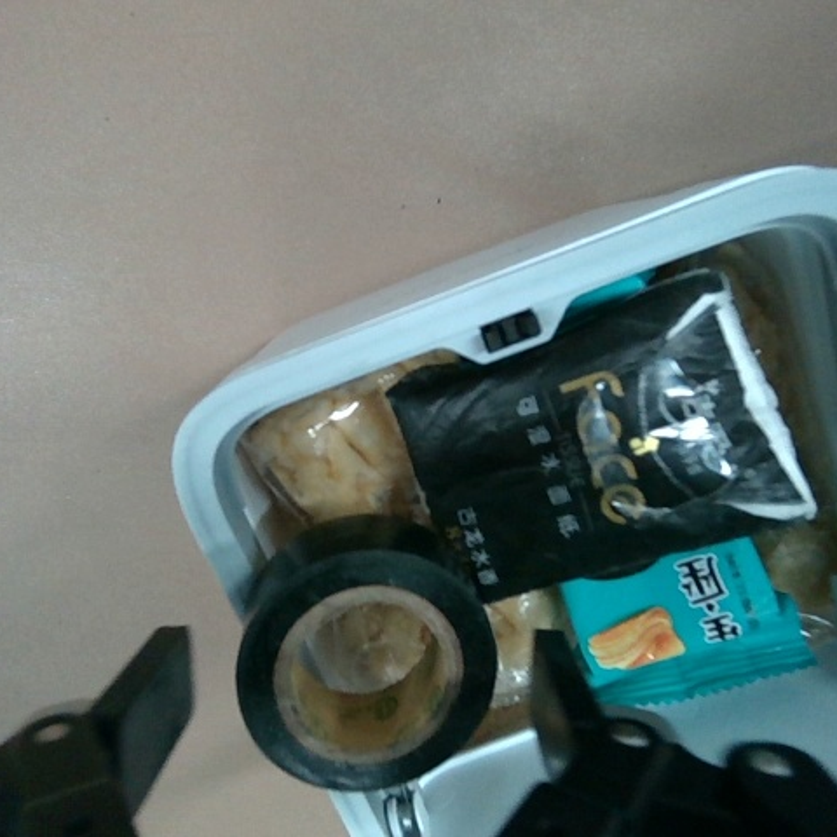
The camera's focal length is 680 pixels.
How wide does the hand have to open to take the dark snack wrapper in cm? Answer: Around 7.2 cm.
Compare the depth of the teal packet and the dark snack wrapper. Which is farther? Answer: The teal packet.
